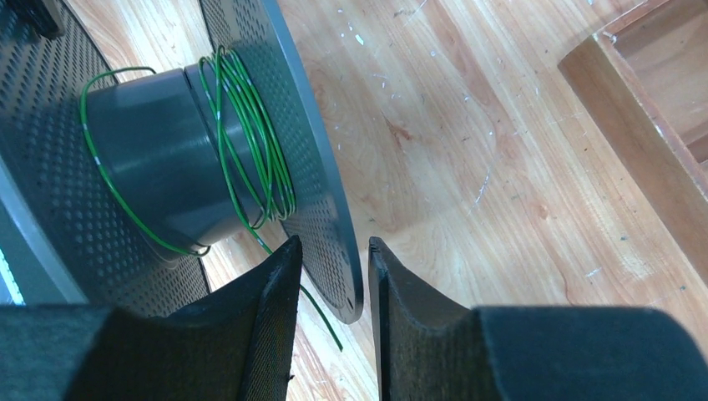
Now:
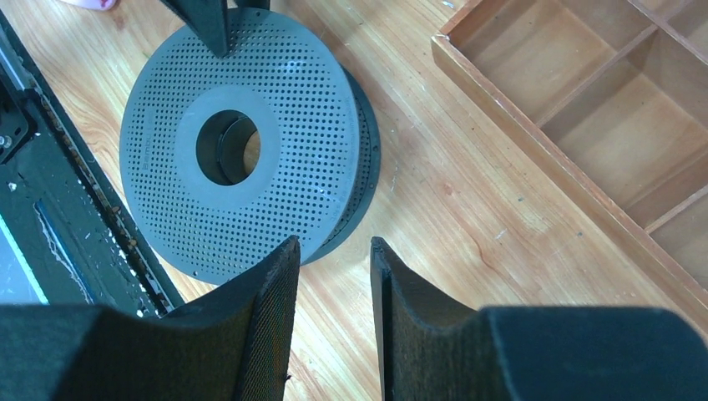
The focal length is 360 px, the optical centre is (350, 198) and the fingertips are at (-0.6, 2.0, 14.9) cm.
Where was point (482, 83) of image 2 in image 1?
[644, 103]
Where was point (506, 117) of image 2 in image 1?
[655, 146]
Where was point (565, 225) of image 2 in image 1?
[668, 276]
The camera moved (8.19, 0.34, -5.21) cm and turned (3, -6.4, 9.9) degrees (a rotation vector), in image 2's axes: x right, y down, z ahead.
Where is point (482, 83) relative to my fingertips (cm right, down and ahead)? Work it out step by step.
Same point in image 1: (644, 103)
Lens distortion: small
Corrected for the turn = (644, 103) rotated by (-3, 6.4, -9.9) degrees = (690, 58)
Parallax in x = 690 - 482 = 208 px
Pixels from centre = 690 - 350 = 340 px
Depth = (focal length × move right - pixels from centre × move ahead) / parallax = (360 × 8.19 - 340 × (-5.21)) / 208 = (2948.4 - (-1771.4)) / 208 = 4719.8 / 208 = 22.7 cm
Right of the camera = (x - centre x) × depth / focal length = (482 - 350) × 22.7 / 360 = 8.3 cm
Down from the camera = (y - centre y) × depth / focal length = (83 - 198) × 22.7 / 360 = -7.3 cm
From the fingertips = (right, down, depth) - fingertips = (8.3, -7.3, 22.7) - (-0.6, 2.0, 14.9) = (8.9, -9.3, 7.8) cm
Between the fingers? no
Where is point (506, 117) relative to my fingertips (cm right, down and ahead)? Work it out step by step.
Same point in image 1: (655, 146)
Lens distortion: small
Corrected for the turn = (655, 146) rotated by (-3, 6.4, -9.9) degrees = (714, 100)
Parallax in x = 714 - 506 = 208 px
Pixels from centre = 714 - 350 = 364 px
Depth = (focal length × move right - pixels from centre × move ahead) / parallax = (360 × 8.19 - 364 × (-5.21)) / 208 = (2948.4 - (-1896.44)) / 208 = 4844.84 / 208 = 23.3 cm
Right of the camera = (x - centre x) × depth / focal length = (506 - 350) × 23.3 / 360 = 10.1 cm
Down from the camera = (y - centre y) × depth / focal length = (117 - 198) × 23.3 / 360 = -5.2 cm
From the fingertips = (right, down, depth) - fingertips = (10.1, -5.2, 23.3) - (-0.6, 2.0, 14.9) = (10.7, -7.2, 8.4) cm
Between the fingers? no
